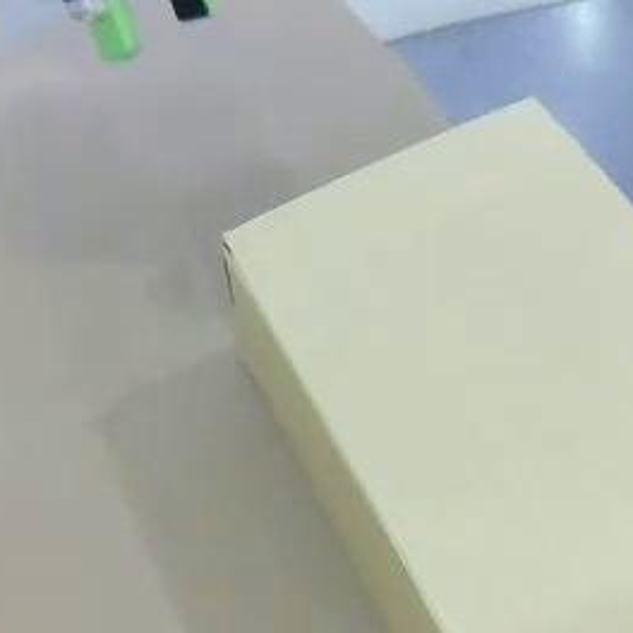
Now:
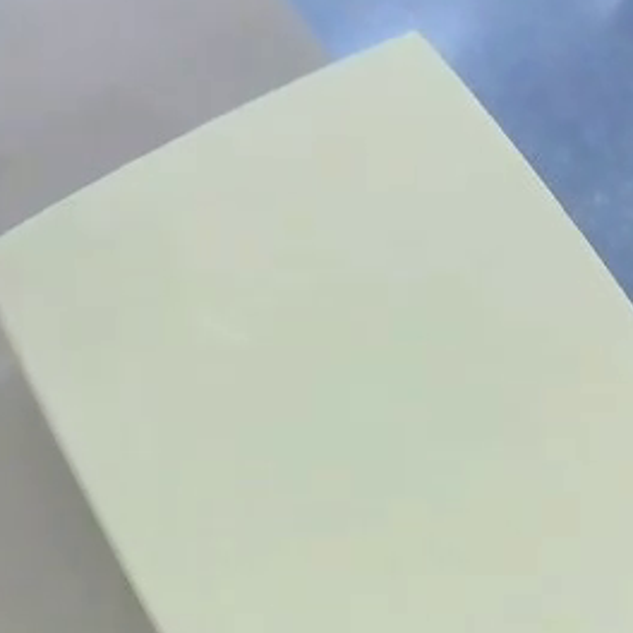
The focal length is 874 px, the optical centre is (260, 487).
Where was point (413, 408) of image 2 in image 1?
[572, 324]
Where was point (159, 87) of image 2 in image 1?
[353, 145]
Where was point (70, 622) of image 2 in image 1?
[283, 533]
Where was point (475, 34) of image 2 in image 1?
[586, 149]
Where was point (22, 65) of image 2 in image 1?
[238, 124]
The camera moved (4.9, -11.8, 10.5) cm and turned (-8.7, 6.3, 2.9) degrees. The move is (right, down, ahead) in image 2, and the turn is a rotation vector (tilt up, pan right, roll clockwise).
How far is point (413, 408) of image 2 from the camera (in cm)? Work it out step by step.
Match in image 1: (572, 324)
Lens distortion: too large to triangulate
Estimated depth ~ 28.7 cm
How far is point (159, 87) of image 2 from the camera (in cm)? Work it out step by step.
Match in image 1: (353, 145)
Lens distortion: too large to triangulate
Estimated depth ~ 49.1 cm
